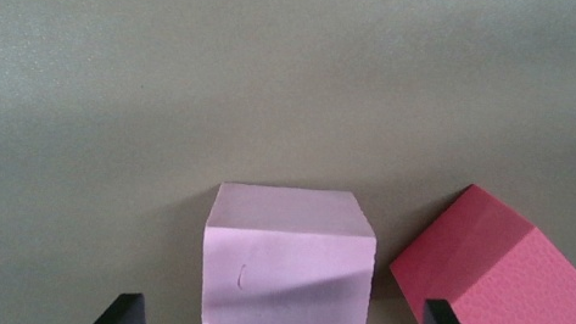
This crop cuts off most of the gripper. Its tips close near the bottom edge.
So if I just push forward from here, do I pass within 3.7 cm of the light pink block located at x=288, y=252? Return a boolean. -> True
